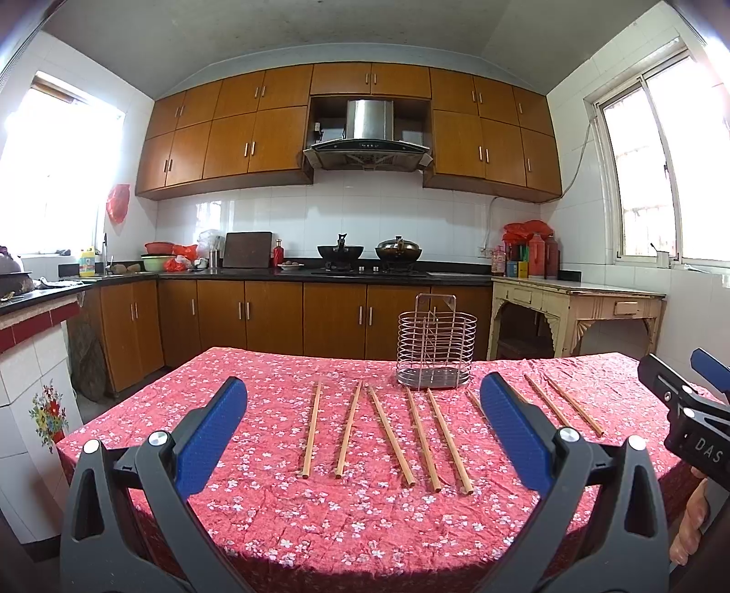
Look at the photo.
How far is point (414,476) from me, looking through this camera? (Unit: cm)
about 26.2 centimetres
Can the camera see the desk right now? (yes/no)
yes
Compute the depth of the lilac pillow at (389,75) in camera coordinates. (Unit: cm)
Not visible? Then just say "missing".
missing
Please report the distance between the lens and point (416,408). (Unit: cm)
about 42.6 centimetres
